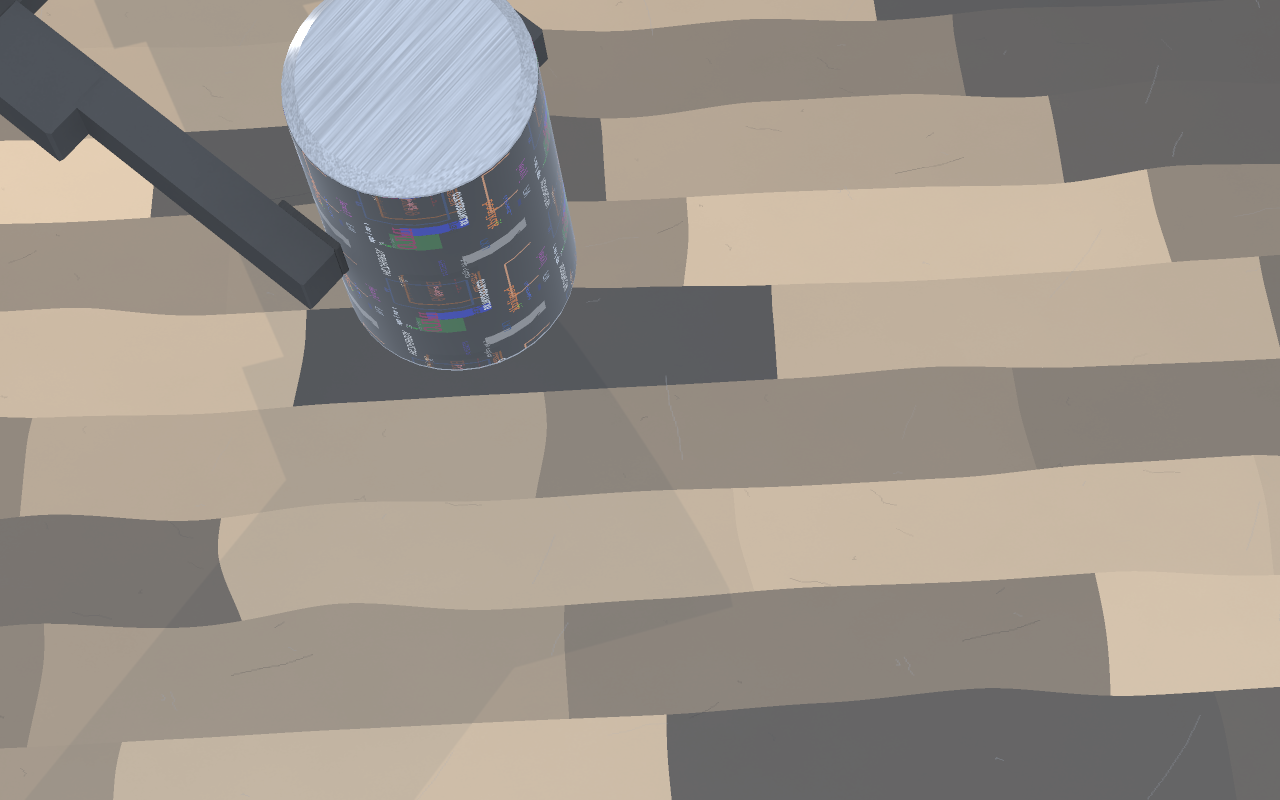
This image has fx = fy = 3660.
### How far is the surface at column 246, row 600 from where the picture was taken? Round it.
113 centimetres

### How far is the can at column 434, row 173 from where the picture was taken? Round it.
92 centimetres

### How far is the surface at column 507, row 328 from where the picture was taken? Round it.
101 centimetres

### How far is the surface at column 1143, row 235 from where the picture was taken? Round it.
124 centimetres

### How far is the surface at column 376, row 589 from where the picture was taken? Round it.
113 centimetres

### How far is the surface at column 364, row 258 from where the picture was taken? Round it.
97 centimetres

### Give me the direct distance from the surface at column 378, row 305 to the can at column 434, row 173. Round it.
9 centimetres

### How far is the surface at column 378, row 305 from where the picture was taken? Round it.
100 centimetres

